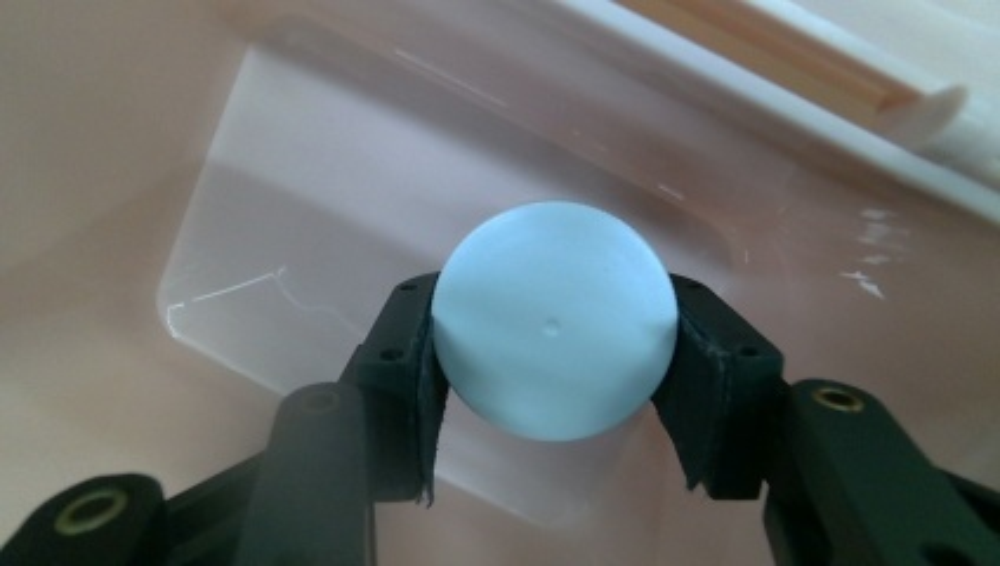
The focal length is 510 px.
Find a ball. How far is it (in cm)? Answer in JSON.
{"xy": [553, 305], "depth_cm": 8.1}
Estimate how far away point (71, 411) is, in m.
0.163
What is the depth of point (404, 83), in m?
0.190
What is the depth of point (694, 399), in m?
0.079
